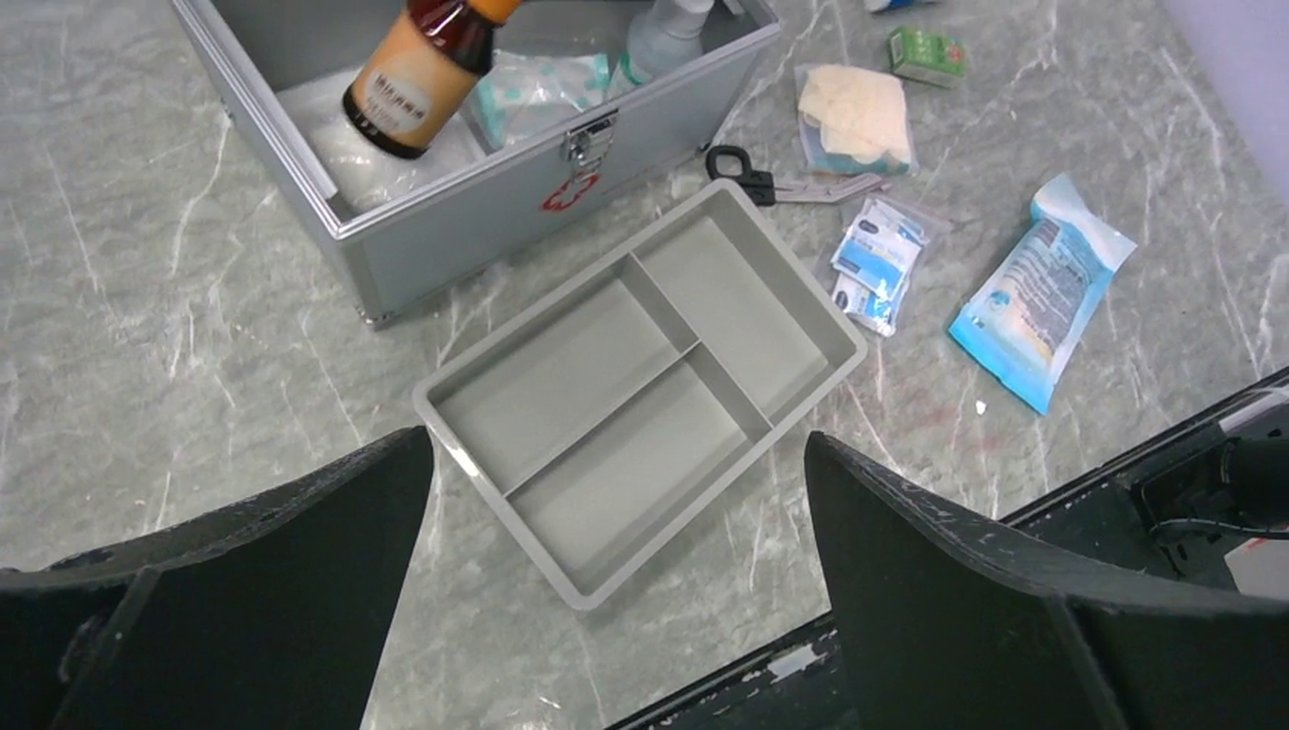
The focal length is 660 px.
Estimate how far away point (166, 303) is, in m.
0.341
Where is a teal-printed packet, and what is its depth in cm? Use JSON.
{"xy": [1017, 326], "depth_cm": 47.2}
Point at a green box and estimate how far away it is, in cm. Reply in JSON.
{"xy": [927, 60], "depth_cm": 50.7}
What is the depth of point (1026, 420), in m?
0.466
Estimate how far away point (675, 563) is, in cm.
37.6
